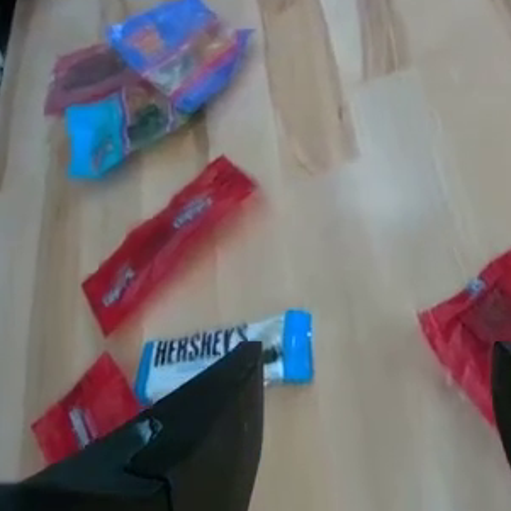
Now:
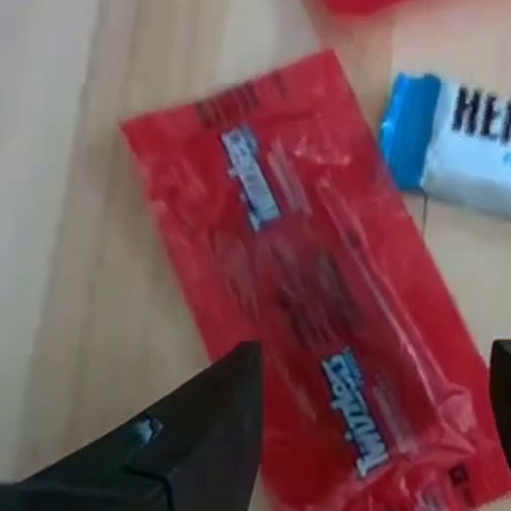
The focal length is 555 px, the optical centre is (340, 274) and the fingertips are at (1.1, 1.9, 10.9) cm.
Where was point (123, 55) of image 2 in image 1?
[34, 391]
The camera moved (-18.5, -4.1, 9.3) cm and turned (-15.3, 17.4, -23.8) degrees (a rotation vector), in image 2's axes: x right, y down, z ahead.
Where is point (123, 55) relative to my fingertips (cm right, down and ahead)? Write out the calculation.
Match in image 1: (34, 391)
Lens distortion: small
Without the rotation = (34, 391) rotated by (15.3, -17.4, 23.8) degrees = (-238, 42)
Shift in x = -238 − 123 = -361 px
Pixels from centre = -238 − 340 = -578 px
Depth = (focal length × move right − pixels from centre × move ahead) / shift = (555 × (-18.5) − (-578) × 9.3) / (-361) = (-10267.5 − (-5375.4)) / (-361) = -4892.1 / (-361) = 13.6 cm
Right of the camera = (x − centre x) × depth / focal length = (123 − 340) × 13.6 / 555 = -5.3 cm
Down from the camera = (y − centre y) × depth / focal length = (55 − 274) × 13.6 / 555 = -5.4 cm
Offset = (right, down, depth) − fingertips = (-5.3, -5.4, 13.6) − (1.1, 1.9, 10.9) = (-6.4, -7.3, 2.7) cm
Is that point where the fingertips would close? no
